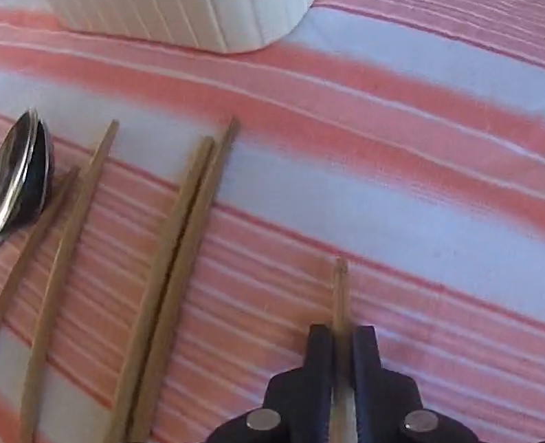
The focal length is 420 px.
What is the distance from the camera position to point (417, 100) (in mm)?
152

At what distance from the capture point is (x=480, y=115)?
0.14 m

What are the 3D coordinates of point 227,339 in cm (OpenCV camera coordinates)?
(-1.5, 3.8, 13.3)

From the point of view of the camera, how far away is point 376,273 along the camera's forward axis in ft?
0.43

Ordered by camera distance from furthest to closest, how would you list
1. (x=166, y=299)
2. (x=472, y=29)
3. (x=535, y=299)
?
(x=472, y=29), (x=166, y=299), (x=535, y=299)

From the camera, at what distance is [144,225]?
0.505 ft

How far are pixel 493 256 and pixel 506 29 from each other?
11.1cm

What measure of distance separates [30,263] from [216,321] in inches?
3.50

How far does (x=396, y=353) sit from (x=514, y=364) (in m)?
0.04

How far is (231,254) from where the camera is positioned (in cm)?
14.3

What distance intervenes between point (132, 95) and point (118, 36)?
0.05m

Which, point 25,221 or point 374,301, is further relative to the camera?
point 25,221

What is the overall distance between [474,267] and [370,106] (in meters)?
0.07

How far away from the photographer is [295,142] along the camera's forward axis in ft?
0.51

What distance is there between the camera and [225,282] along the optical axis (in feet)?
0.46

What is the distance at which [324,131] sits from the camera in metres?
0.15

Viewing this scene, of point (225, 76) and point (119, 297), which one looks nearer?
point (119, 297)

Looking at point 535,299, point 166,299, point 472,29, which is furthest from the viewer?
point 472,29

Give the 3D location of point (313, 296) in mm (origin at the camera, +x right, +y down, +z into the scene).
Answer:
(13, 24, 133)

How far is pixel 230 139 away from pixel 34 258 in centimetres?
9.7

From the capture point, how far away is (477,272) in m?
0.12

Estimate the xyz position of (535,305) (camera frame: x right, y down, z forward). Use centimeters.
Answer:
(8.4, 2.8, 11.6)

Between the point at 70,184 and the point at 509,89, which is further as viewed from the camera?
the point at 70,184
